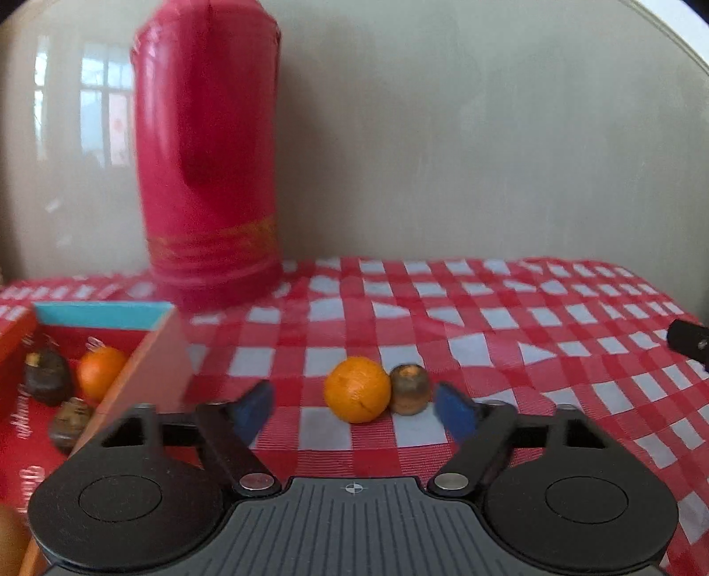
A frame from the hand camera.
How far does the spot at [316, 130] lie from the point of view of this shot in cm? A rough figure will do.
It's about 36 cm away.
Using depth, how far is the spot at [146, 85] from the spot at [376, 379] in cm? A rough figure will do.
I'd say 29 cm.
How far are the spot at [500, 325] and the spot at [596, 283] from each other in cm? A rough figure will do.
Looks like 23 cm.
